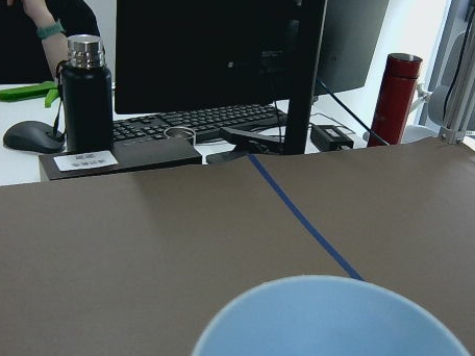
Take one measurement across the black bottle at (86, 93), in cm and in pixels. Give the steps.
Actual size ≈ 6.6 cm
Opposite edges: (63, 94), (111, 92)
Size in the image = √((111 − 63)² + (94 − 92)²) = 48 px
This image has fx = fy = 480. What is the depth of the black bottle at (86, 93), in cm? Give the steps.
Depth = focal length × actual size / size in the image = 480 × 6.6 / 48 = 66.0 cm
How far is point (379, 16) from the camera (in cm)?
87.3
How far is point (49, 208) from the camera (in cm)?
51.1
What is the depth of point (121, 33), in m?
0.629
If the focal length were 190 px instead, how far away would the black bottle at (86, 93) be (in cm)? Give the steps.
Depth = focal length × actual size / size in the image = 190 × 6.6 / 48 = 26.1 cm
